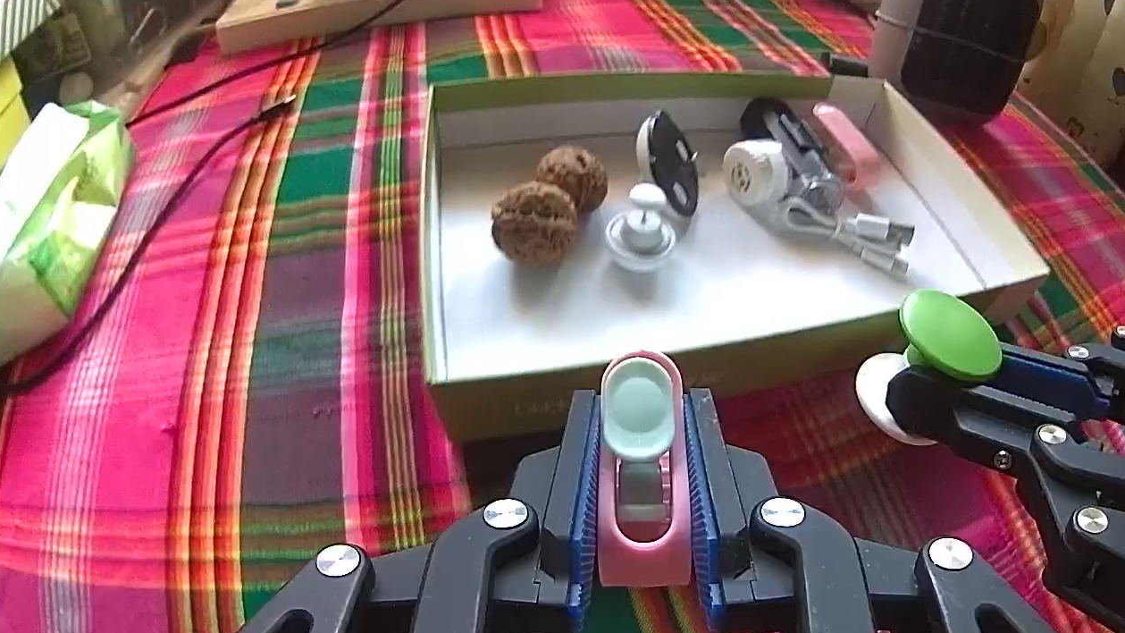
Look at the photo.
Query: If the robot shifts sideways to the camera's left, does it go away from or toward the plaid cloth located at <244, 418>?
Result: toward
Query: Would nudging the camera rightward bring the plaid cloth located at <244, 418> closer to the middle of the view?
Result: no
